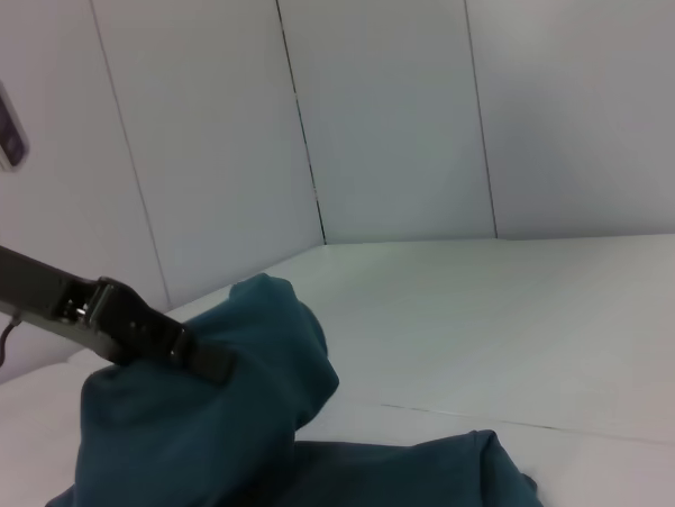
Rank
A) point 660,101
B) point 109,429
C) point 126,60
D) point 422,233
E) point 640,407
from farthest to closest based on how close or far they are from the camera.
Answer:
point 422,233, point 126,60, point 660,101, point 640,407, point 109,429

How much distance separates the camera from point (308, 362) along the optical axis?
1.535 feet

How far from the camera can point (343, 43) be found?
1.219 meters

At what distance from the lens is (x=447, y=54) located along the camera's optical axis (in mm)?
1099

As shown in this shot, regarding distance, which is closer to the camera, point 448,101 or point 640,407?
point 640,407

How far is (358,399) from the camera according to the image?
637 mm

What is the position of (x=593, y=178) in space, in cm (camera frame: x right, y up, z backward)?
(38.4, 11.3, -101.8)

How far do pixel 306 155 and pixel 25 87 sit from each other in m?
0.545

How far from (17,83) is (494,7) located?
693 mm

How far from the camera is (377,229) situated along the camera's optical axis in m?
1.309

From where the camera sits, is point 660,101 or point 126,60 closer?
point 660,101

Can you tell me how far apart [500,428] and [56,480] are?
0.386m

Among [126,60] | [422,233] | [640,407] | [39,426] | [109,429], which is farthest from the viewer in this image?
[422,233]

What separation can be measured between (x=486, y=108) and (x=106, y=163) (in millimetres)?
599

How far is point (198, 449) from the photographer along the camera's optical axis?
411mm

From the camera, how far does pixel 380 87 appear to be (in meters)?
1.199

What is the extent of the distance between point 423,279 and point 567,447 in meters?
0.527

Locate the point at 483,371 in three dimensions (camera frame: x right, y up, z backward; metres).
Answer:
(0.137, -0.111, -0.640)

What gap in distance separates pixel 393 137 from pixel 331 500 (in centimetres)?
84.6

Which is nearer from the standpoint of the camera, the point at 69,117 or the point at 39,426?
the point at 39,426

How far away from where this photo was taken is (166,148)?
112.9 cm

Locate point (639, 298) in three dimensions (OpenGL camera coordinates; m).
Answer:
(0.332, -0.049, -0.748)

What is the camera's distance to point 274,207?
130.8 centimetres
